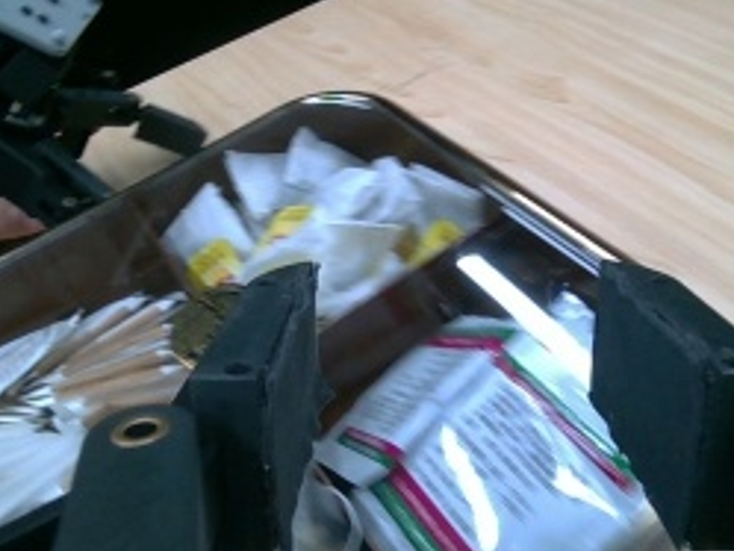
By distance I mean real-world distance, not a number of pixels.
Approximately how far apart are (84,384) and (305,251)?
0.323 ft

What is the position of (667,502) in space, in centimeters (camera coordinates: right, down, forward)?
(3.8, 2.8, 7.8)

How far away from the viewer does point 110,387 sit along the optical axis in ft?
0.803

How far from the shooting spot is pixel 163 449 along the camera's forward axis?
65 mm

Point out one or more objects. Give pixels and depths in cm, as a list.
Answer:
- red-and-green printed packets [487, 455]: 19.4 cm

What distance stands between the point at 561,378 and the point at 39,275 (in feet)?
0.785

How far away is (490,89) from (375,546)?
0.307m

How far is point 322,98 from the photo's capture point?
1.079ft

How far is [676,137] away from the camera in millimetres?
349

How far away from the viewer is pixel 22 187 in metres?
0.325

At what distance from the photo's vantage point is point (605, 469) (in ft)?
0.593

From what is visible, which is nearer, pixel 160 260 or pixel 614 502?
pixel 614 502

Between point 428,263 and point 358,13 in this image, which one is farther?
point 358,13

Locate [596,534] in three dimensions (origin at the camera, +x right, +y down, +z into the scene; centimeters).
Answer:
(6.3, 7.1, 17.3)

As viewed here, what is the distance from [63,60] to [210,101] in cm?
16.1

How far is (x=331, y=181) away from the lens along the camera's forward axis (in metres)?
0.297

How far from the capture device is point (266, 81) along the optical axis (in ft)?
1.545

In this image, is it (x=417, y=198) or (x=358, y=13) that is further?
(x=358, y=13)
